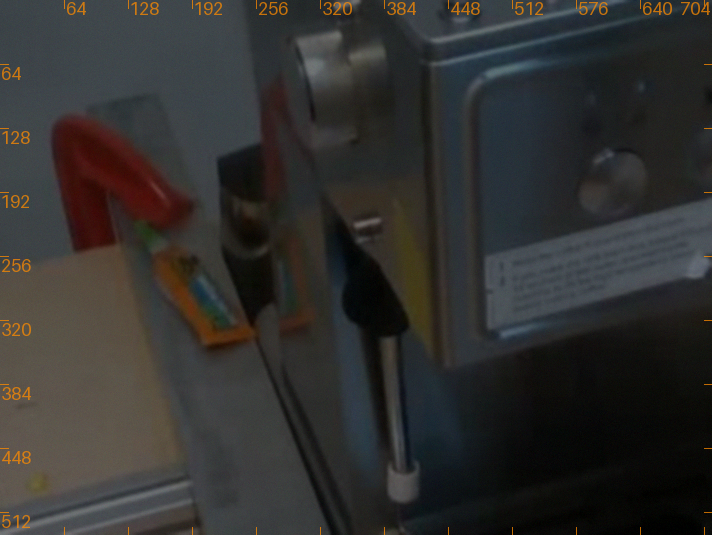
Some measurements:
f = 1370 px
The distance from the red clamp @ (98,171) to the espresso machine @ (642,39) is 497 mm.
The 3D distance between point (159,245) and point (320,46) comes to 352 mm.
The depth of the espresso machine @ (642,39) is 339 mm.
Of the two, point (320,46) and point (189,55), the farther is point (189,55).
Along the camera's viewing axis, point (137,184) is 767 mm out.
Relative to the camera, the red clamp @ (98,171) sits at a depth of 787 mm.
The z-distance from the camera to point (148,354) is 747 mm.
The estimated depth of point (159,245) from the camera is 731 mm.
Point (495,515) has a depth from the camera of 559 mm.
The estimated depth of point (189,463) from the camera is 605 mm.
